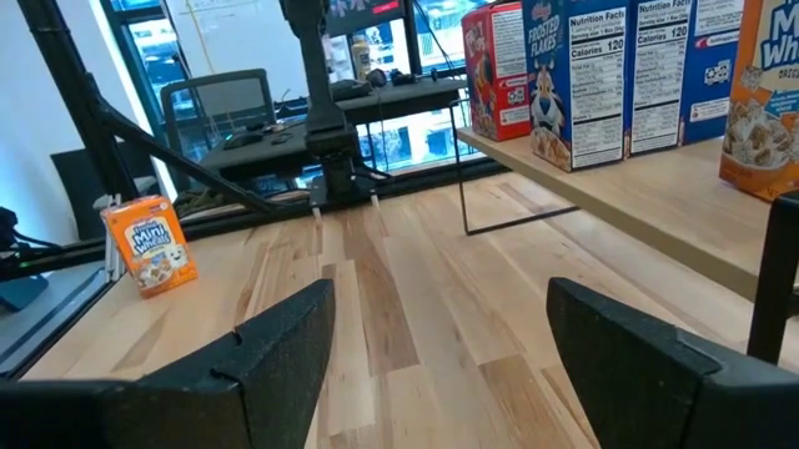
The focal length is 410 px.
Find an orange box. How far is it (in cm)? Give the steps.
Location: (142, 223)
Edge pixels: (133, 201), (170, 288)
Size in pixels = √((170 − 133)² + (288 − 201)²) = 95 px
Physical size ≈ 12.7 cm
Distance = focal length × physical size / size in pixels = 410 × 12.7 / 95 = 54.8 cm
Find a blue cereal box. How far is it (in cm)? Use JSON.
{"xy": [576, 29], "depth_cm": 24.8}
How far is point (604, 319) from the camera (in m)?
0.079
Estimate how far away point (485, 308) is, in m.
0.403
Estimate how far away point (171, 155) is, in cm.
67.1
